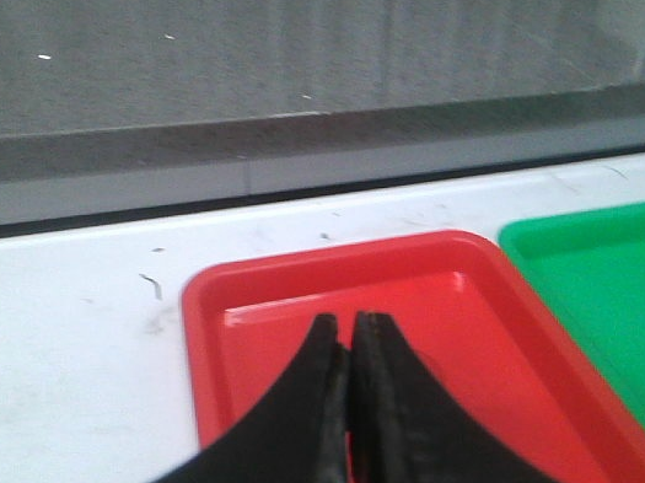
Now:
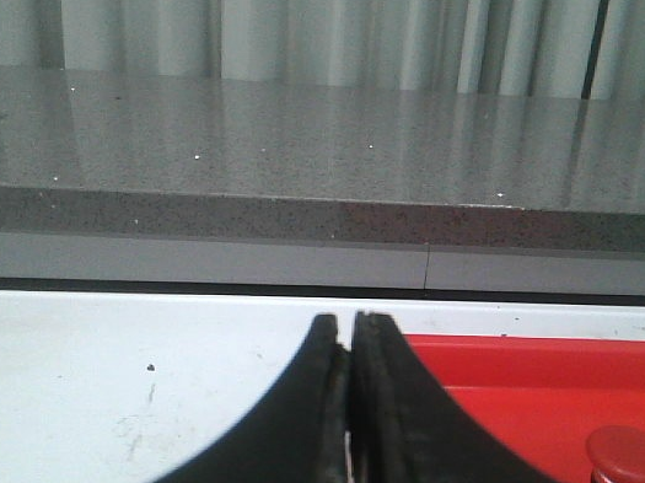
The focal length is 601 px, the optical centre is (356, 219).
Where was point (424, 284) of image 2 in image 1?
[246, 191]
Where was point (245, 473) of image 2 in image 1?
on the gripper
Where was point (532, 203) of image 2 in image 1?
[337, 104]
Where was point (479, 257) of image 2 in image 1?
[294, 160]
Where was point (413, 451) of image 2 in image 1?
on the gripper
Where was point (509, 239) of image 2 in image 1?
[319, 141]
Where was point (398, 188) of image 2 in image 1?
[205, 101]
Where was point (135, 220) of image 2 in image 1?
out of view
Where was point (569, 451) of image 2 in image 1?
hidden
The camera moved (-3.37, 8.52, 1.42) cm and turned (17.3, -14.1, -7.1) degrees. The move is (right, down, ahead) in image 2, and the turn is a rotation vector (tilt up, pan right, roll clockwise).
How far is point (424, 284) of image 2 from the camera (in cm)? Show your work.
Same point in image 1: (246, 191)
Lens distortion: small
Corrected for the turn = (246, 191) rotated by (-17.3, 14.1, 7.1) degrees = (388, 371)
Parallax in y = 371 − 284 = 87 px
Pixels from centre = 371 − 219 = 152 px
Depth = (focal length × move down − pixels from centre × move ahead) ÷ parallax = (601 × 8.52 − 152 × 1.42) ÷ 87 = (5120.52 − 215.84) ÷ 87 = 4904.68 ÷ 87 = 56.4 cm
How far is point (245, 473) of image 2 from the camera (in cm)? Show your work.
Same point in image 1: it moves with the camera, so can't triangulate
Estimated depth ≈ 6.6 cm
